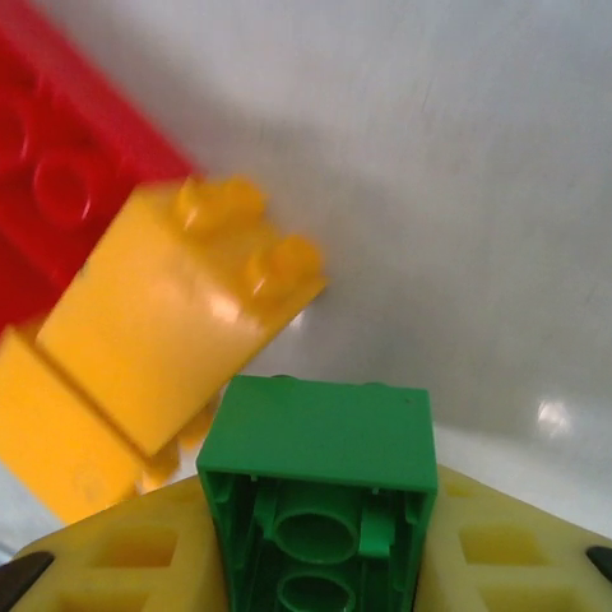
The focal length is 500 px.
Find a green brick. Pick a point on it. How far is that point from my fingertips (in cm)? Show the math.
Where the fingertips would meet: at (316, 496), depth ~ 9.3 cm
Green brick: at (319, 471), depth ~ 6.5 cm
Forward = object depth - fingertip depth = 6.5 - 9.3 = -2.8 cm
Right of the fingertips ~ 0.0 cm
Down from the fingertips ~ -1.4 cm
Total distance = sqrt(forward**2 + right**2 + down**2) = sqrt((-2.8)**2 + 0.0**2 + (-1.4)**2) = 3.1 cm
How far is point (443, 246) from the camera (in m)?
0.097
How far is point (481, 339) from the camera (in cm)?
10.1
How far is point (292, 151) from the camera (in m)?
0.100
